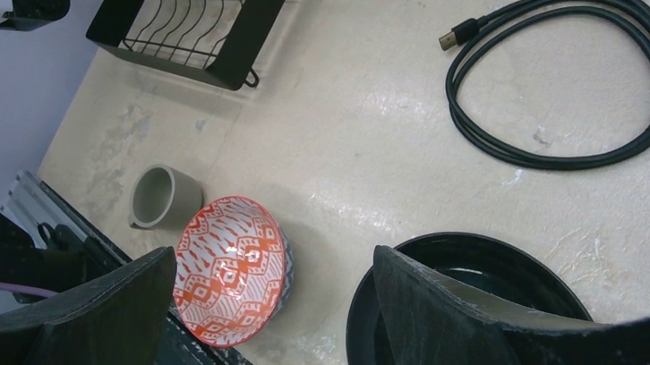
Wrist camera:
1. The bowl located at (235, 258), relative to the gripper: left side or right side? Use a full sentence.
To grasp the bowl located at (235, 258), the jaws have to slide left.
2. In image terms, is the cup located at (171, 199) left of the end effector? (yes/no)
Yes.
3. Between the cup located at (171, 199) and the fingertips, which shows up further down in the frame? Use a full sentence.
The fingertips are further down in the frame.
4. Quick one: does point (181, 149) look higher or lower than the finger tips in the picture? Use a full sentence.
Point (181, 149) is higher in the picture.
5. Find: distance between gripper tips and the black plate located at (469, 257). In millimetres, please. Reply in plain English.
Straight-line range from the fingertips to the black plate located at (469, 257): 180 mm.
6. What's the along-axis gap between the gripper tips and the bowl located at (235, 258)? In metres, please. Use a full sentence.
In the gripper's forward direction, the gap from the tips to the bowl located at (235, 258) measures 0.124 m.
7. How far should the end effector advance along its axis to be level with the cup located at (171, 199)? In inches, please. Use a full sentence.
Depth-wise, along the approach, the cup located at (171, 199) lies in front of the fingers by 6.7 in.
